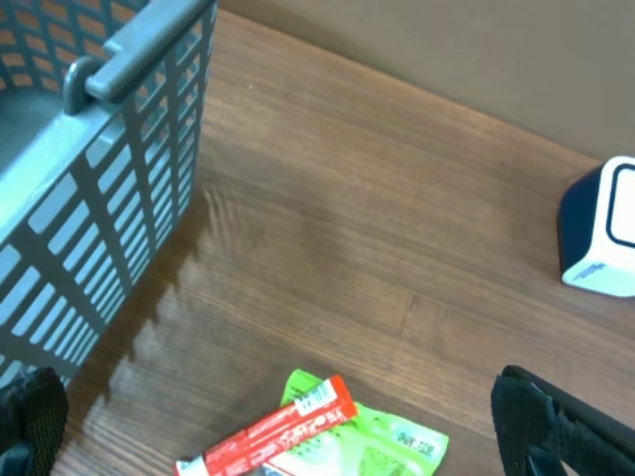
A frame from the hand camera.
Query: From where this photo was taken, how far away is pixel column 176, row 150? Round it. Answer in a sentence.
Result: The distance between the lens and pixel column 176, row 150 is 28 centimeters.
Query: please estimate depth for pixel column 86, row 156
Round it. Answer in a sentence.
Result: The camera is separated from pixel column 86, row 156 by 18 centimeters.
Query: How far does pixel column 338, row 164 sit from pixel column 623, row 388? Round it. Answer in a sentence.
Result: Taking depth into account, pixel column 623, row 388 and pixel column 338, row 164 are 37 centimeters apart.
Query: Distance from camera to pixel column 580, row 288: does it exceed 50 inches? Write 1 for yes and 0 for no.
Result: 0
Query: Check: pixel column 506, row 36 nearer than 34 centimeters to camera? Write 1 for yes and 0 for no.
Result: 0
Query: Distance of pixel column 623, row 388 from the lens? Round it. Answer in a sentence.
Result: The distance from the camera to pixel column 623, row 388 is 45 centimeters.
